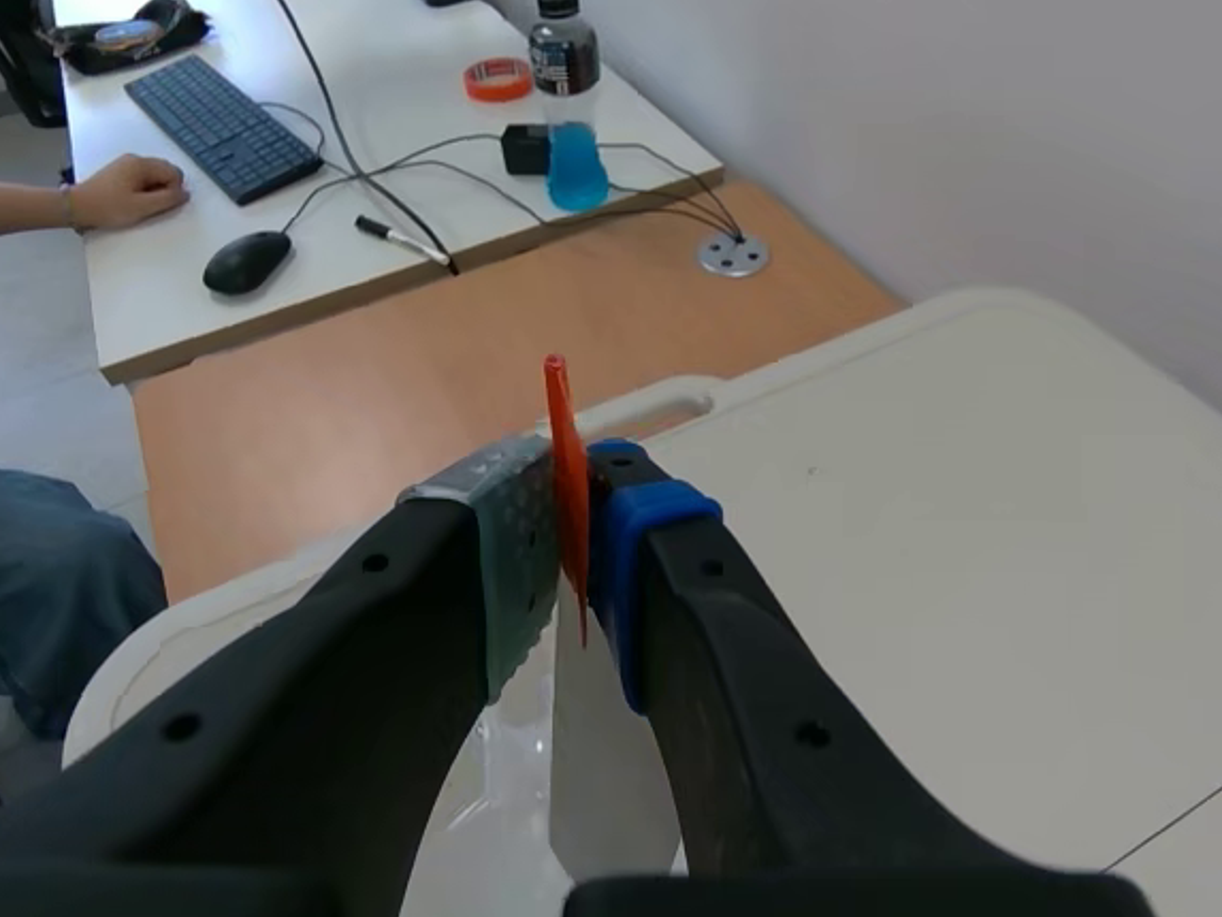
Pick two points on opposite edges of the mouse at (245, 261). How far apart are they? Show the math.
True size: about 8.8 cm
Endpoints: (217, 290), (275, 233)
Size in pixels = sqrt((275 - 217)^2 + (290 - 233)^2) = 81 px
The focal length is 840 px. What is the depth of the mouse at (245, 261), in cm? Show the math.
Depth = focal length * true size / size in pixels = 840 * 8.8 / 81 = 91.3 cm
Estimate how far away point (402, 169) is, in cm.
99.6
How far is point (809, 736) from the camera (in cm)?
6.8
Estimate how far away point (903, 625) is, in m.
0.36
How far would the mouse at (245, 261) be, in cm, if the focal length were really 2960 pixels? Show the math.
Depth = focal length * true size / size in pixels = 2960 * 8.8 / 81 = 321.6 cm
